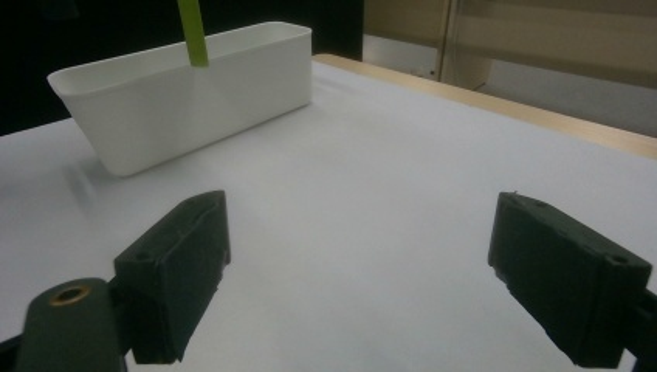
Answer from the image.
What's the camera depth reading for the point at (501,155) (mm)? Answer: About 341 mm
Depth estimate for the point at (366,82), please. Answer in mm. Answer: About 518 mm
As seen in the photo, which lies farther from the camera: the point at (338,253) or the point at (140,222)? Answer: The point at (140,222)
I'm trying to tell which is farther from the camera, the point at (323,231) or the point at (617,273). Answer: The point at (323,231)
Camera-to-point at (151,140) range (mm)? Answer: About 341 mm
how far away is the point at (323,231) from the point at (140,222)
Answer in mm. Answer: About 162 mm
